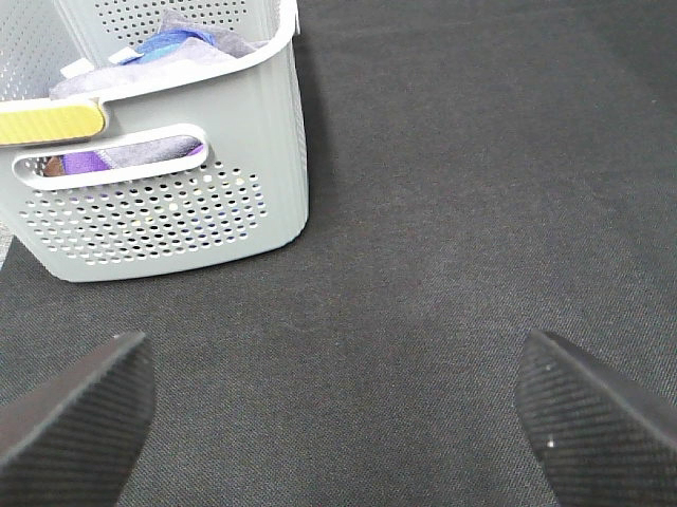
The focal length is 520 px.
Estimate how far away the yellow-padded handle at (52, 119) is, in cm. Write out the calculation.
Physical span ≈ 2.3 cm
Endpoints: (52, 102), (53, 142)
Span in the image = √((53 - 52)² + (142 - 102)²) = 40 px
Depth = focal length · physical span / span in the image = 520 · 2.3 / 40 = 29.9 cm
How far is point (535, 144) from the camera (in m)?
0.496
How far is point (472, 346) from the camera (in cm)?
37.1
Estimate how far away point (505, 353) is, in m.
0.367
